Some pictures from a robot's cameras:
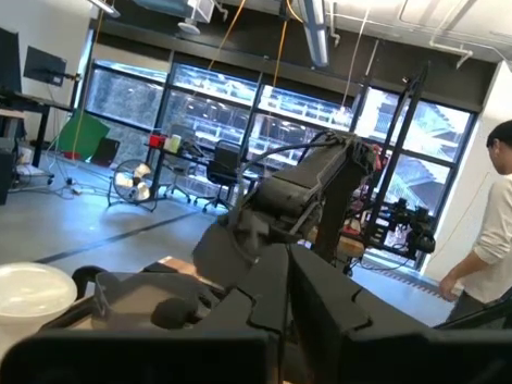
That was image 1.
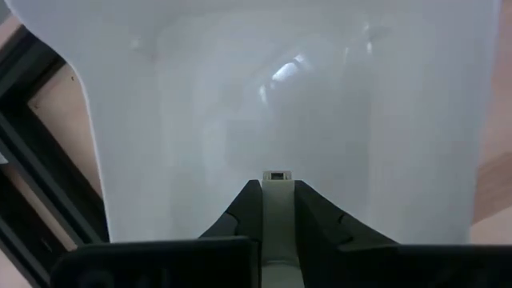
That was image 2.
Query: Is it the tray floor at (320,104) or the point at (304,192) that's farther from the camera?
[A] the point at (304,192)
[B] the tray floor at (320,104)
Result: [B]
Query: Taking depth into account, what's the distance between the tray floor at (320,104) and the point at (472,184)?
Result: 0.1 metres
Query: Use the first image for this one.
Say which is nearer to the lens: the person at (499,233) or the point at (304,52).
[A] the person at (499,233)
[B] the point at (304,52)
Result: [A]
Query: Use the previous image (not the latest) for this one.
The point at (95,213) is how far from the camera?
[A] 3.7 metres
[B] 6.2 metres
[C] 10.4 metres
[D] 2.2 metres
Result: [A]
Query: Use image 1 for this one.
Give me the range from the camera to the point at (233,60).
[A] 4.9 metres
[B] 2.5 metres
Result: [A]
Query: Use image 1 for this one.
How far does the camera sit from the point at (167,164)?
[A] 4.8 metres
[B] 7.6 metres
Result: [A]
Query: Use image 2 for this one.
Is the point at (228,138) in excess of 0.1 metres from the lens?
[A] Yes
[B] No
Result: [A]
